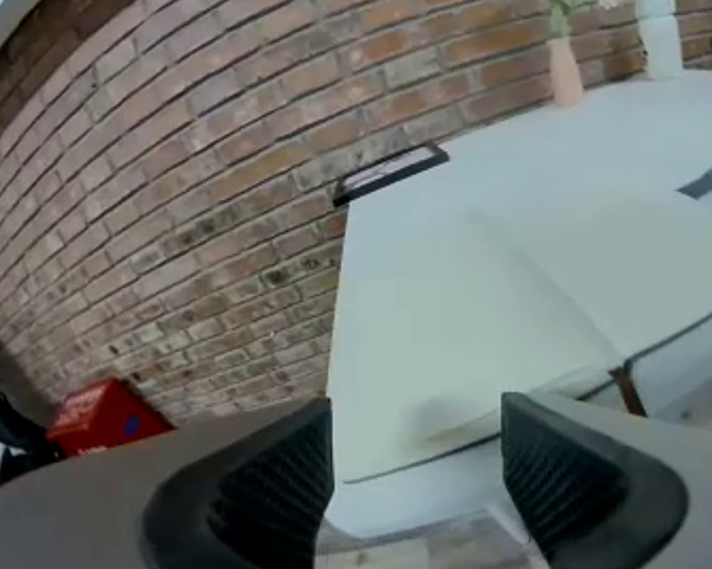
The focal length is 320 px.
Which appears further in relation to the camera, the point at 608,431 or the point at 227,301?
the point at 227,301

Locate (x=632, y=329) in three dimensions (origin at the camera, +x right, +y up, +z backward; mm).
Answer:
(139, -28, -129)

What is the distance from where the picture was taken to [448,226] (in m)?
0.308

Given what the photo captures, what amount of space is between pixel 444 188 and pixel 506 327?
26.9cm

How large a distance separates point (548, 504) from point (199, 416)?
4.278 feet

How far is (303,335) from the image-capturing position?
89.8 centimetres

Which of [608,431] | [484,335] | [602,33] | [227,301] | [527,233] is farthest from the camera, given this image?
[227,301]

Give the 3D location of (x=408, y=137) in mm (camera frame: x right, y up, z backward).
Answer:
(99, 298, -602)

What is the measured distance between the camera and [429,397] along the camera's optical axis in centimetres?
16.9

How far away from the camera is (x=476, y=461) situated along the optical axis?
0.136 meters

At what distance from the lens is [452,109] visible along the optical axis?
0.565 m

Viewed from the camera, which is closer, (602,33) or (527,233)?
(527,233)

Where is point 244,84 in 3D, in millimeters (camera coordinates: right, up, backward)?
(-233, 380, -557)

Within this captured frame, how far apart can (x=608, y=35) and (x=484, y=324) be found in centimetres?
76.6

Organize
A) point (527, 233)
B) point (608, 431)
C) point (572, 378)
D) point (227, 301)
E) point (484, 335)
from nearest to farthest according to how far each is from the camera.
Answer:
point (608, 431) < point (572, 378) < point (484, 335) < point (527, 233) < point (227, 301)

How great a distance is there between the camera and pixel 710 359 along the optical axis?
0.331 feet

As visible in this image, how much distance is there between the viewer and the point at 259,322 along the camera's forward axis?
875 mm

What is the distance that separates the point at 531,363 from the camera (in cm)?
15.0

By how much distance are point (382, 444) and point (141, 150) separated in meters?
0.770

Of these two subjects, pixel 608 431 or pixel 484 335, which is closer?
pixel 608 431

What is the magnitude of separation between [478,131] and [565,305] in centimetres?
53.4

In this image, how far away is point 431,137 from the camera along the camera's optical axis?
59.8 cm

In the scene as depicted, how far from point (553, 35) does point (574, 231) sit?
477 mm
